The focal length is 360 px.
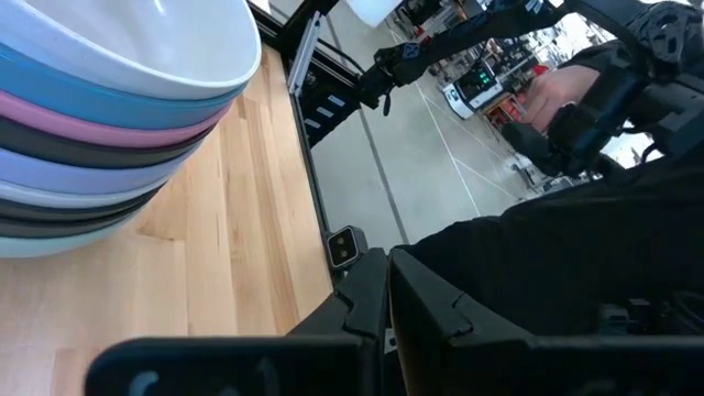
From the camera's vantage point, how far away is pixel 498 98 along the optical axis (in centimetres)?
482.9

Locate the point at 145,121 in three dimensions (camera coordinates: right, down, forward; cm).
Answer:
(-8.6, -3.3, 14.5)

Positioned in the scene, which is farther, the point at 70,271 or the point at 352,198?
the point at 352,198

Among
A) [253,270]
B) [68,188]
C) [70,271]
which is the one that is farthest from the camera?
[253,270]

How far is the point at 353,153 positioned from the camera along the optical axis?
99.87 inches

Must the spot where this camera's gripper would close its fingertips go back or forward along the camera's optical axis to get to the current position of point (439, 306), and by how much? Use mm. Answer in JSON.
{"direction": "back", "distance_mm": 41}

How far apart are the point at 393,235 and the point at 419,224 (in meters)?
0.428

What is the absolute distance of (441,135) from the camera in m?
4.289

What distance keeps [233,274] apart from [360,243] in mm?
161

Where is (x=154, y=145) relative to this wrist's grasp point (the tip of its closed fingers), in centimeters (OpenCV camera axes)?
(-10.2, -4.4, 5.2)

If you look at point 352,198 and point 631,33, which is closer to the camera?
point 631,33

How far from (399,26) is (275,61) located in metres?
5.126

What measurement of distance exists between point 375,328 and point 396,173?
9.342 feet

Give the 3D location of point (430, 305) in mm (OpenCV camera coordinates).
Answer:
(15, 20, 69)

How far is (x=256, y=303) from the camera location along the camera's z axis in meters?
0.363

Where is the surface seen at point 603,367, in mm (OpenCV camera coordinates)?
(25, 17, 35)

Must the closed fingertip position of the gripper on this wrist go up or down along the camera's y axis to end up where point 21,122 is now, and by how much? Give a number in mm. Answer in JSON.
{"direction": "up", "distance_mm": 47}

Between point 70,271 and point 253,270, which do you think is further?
point 253,270

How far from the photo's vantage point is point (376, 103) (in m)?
0.853

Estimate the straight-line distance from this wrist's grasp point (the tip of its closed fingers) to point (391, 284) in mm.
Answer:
18

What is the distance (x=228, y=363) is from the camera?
0.115 ft

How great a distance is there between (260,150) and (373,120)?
2.692 meters

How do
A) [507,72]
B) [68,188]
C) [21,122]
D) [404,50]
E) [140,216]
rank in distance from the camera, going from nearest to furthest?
1. [21,122]
2. [68,188]
3. [140,216]
4. [404,50]
5. [507,72]

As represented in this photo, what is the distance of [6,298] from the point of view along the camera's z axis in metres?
0.230

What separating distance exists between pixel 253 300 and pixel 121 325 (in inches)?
4.73

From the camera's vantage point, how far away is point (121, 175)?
16.7 cm

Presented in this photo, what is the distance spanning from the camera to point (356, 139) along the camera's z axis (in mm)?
2687
